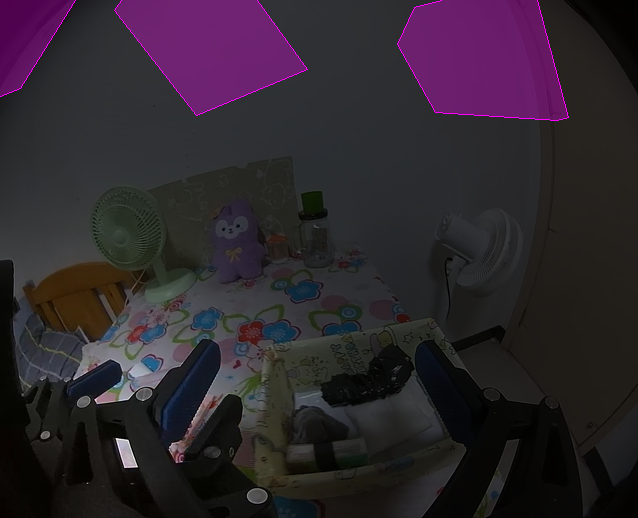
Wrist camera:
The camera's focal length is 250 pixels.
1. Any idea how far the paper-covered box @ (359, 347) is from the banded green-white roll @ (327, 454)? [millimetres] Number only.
126
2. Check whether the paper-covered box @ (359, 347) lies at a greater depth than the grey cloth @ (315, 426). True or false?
True
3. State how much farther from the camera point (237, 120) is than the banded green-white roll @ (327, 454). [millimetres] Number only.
386
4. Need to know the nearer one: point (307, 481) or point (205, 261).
point (307, 481)
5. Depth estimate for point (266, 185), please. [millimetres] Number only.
661
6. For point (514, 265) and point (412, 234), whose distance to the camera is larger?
point (412, 234)
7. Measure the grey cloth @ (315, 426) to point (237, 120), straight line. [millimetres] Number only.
710
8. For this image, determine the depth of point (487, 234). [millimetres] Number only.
607
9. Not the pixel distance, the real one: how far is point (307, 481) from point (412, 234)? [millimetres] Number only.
789
